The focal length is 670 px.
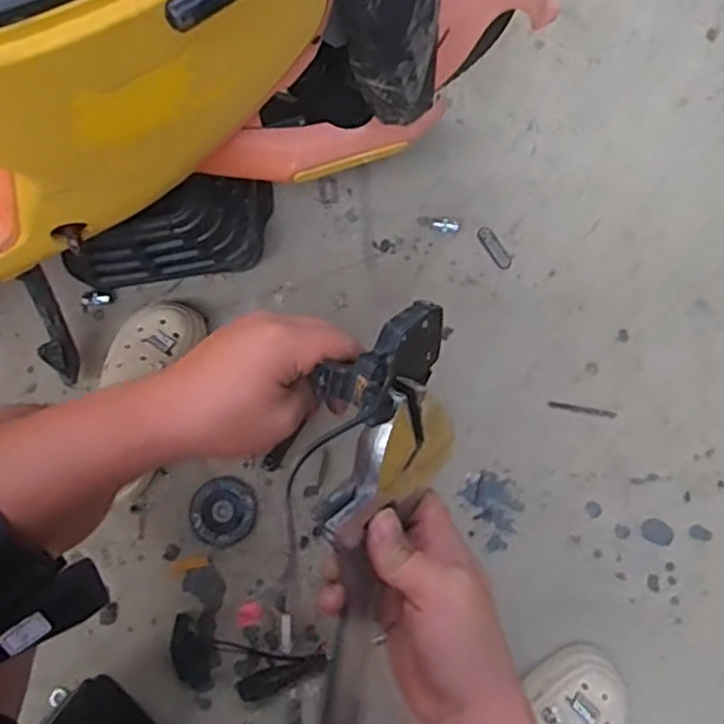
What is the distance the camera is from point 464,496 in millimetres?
925

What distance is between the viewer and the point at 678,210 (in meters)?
1.000

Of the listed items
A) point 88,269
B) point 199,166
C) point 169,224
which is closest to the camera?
point 199,166

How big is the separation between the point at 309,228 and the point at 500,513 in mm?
485

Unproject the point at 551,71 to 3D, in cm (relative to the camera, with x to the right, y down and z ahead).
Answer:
(30.0, -46.1, 104.0)

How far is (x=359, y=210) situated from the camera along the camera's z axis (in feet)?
3.244

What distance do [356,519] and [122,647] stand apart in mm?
639

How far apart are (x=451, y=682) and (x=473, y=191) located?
30.44 inches

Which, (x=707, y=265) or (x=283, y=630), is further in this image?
(x=707, y=265)

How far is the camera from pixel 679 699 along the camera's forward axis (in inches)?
35.06

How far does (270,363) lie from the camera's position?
1.202 ft

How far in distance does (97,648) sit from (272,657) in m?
0.222

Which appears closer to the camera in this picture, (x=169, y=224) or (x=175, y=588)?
(x=169, y=224)

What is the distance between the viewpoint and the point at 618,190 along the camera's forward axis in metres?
1.003

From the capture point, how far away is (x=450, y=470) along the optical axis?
36.85 inches

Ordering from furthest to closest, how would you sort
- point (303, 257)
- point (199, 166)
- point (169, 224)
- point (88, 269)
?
point (303, 257), point (88, 269), point (169, 224), point (199, 166)

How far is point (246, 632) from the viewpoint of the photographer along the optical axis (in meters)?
0.883

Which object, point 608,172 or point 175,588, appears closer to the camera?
point 175,588

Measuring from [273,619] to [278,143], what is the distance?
598 mm

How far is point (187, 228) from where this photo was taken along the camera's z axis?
80.8cm

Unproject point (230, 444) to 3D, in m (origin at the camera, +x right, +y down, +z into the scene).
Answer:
(-0.072, 0.045, 0.365)

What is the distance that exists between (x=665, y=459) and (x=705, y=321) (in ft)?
0.684

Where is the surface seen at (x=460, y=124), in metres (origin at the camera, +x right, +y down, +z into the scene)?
(0.153, -0.373, 1.027)
